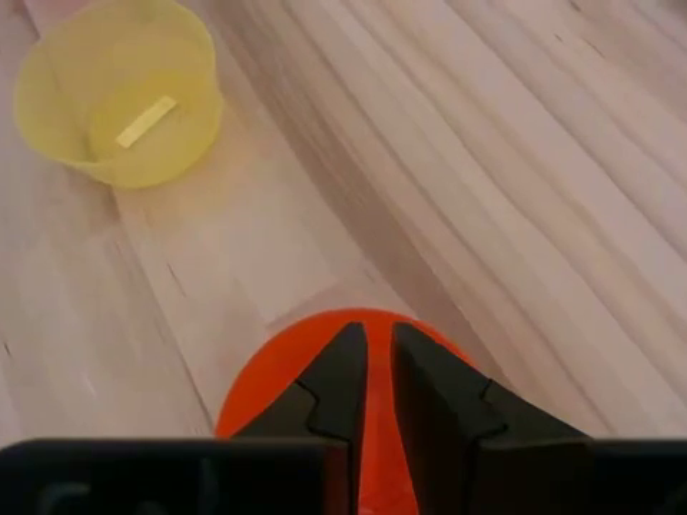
Camera distance of the yellow bowl near (122, 93) in inches? Format: JSON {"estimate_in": 12.4}
Depth to the surface at (347, 365), please. Use inches. Format: JSON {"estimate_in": 3.2}
Can you tell if the surface at (315, 173) is more than 6.2 inches away from the camera? Format: JSON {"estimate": true}
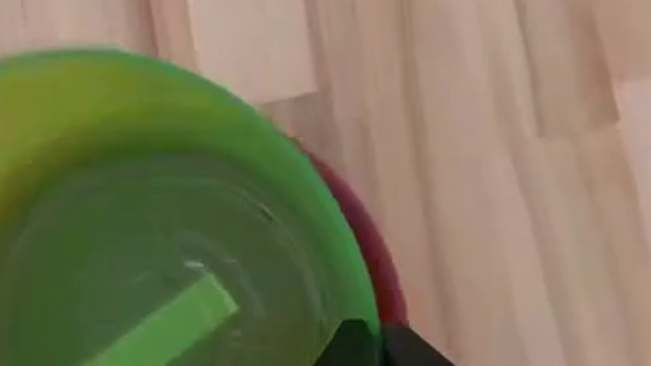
Camera distance of the surface at (50, 39) in inches? Format: JSON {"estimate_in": 9.6}
Depth to the green bowl near (88, 332), please. Use inches. Format: JSON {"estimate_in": 5.4}
Can you tell if the surface at (415, 170) is more than 20 inches away from the camera? Format: JSON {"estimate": false}
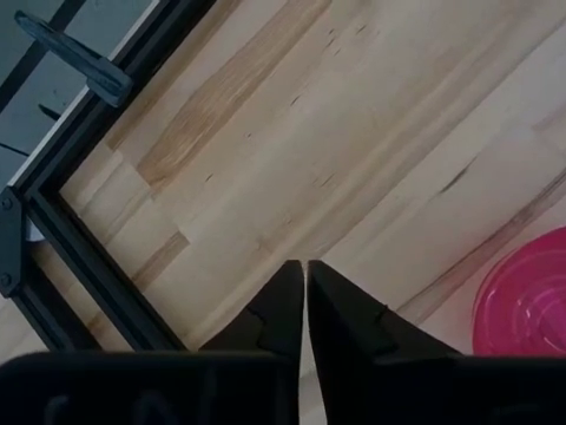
Camera distance of the surface at (339, 229) in inches? Format: JSON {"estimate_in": 9.8}
Depth to the surface at (509, 63), please. Use inches. Format: JSON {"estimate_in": 8.9}
Can you tell if the surface at (81, 190) is more than 20 inches away from the camera? Format: JSON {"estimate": false}
